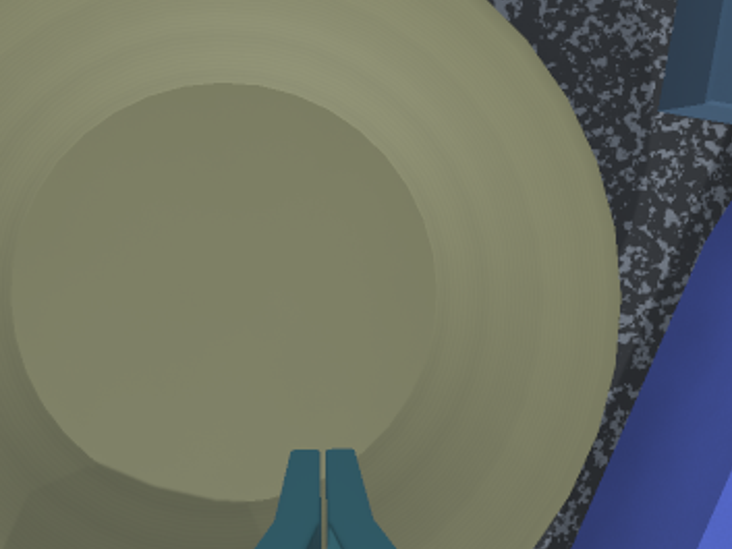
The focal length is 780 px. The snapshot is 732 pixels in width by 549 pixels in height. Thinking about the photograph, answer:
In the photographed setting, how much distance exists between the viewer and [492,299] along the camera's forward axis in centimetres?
20.6

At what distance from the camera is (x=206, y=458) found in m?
0.21

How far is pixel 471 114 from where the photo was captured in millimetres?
194

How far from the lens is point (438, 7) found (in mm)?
184

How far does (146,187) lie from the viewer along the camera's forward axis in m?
0.20

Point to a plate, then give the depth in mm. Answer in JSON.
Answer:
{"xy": [204, 276], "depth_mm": 203}

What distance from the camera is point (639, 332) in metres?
0.22

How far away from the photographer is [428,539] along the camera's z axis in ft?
0.68
